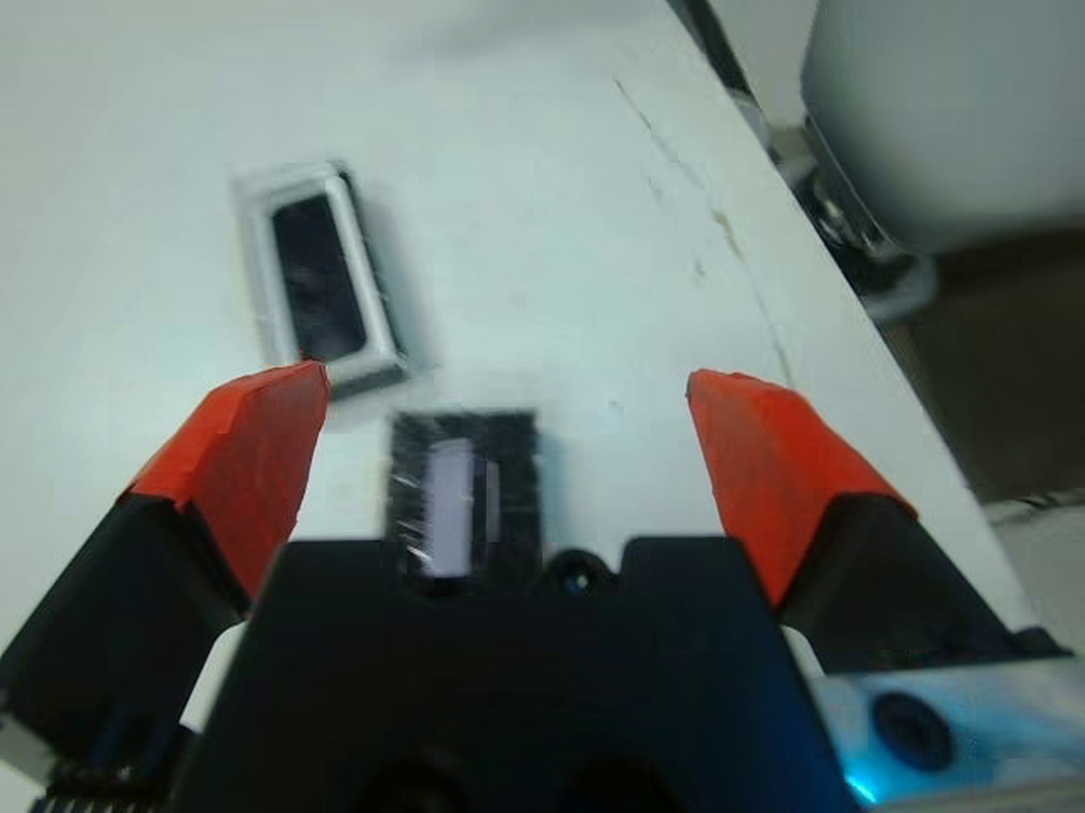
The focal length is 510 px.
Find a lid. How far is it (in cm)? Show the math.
Position in the image: (463, 502)
Opposite edges: (385, 500), (539, 500)
Size in the image = 539 - 385 = 154 px
True size ≈ 5.1 cm
Depth = focal length × true size / size in the image = 510 × 5.1 / 154 = 16.9 cm
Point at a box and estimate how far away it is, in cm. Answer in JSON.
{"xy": [324, 297], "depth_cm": 19.8}
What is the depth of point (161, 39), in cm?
27.9
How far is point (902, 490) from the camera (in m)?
0.197
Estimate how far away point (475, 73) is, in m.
0.270
